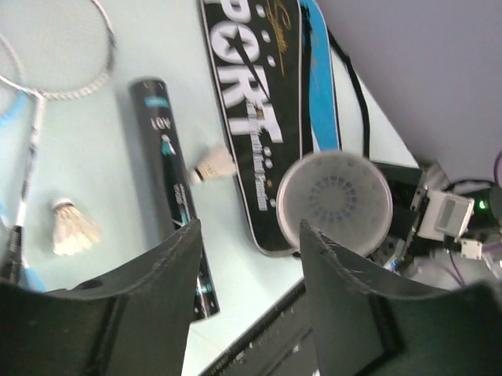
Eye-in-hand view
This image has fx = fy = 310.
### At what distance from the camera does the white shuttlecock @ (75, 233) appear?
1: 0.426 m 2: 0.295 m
1

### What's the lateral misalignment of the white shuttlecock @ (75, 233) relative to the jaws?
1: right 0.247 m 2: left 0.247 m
2

